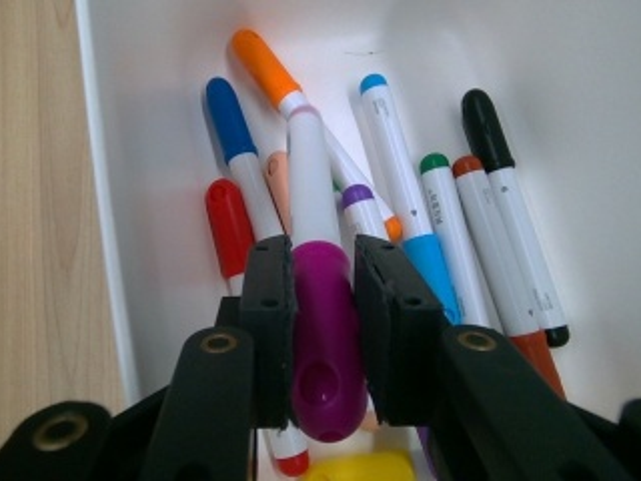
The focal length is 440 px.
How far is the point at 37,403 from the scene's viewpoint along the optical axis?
19.0 cm

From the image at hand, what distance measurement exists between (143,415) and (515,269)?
20.2cm

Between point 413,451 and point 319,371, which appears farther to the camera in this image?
point 413,451

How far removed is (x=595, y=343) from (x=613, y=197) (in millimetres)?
68

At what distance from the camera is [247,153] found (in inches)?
8.40

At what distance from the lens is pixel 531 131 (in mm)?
227

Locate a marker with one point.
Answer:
(315, 249)

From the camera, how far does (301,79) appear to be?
0.24 meters

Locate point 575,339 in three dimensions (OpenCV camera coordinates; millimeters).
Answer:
(121, 47, 216)

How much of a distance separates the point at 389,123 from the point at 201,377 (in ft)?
0.65

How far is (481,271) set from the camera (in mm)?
229

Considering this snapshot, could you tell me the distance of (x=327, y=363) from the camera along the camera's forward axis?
0.277 feet

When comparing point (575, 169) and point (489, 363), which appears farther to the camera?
point (575, 169)

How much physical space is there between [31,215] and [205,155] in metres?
0.09

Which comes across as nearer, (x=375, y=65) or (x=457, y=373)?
(x=457, y=373)

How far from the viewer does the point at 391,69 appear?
249 mm

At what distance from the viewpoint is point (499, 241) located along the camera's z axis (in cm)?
22.5

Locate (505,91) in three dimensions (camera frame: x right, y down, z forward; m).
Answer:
(0.096, -0.078, 0.235)
